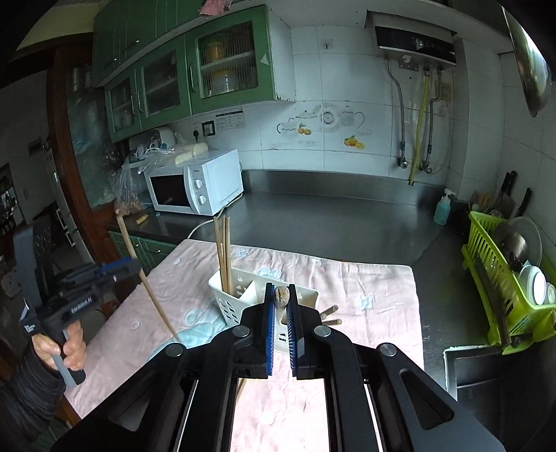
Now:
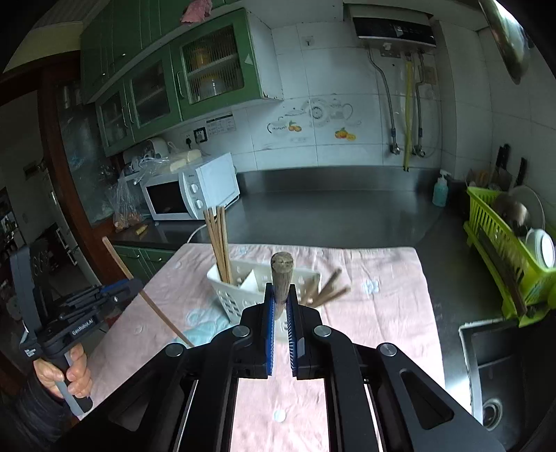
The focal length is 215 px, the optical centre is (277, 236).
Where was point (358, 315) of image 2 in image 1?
[349, 329]
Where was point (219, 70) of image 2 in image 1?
[233, 66]
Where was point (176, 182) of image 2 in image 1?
[181, 175]
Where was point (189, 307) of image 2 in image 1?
[187, 307]
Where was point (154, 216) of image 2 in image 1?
[155, 206]
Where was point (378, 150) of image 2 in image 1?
[386, 161]
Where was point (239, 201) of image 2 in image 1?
[242, 199]
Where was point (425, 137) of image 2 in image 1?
[434, 154]
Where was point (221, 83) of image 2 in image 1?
[235, 80]
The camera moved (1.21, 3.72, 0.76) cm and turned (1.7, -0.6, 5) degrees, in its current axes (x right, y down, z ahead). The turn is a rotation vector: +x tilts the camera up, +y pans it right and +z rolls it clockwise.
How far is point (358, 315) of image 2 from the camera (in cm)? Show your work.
Match in image 1: (349, 329)
Lens distortion: too large to triangulate
Depth ≈ 40.2 cm
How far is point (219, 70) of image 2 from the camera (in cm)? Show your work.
Match in image 1: (233, 66)
Lens distortion: too large to triangulate
Depth ≈ 67.9 cm
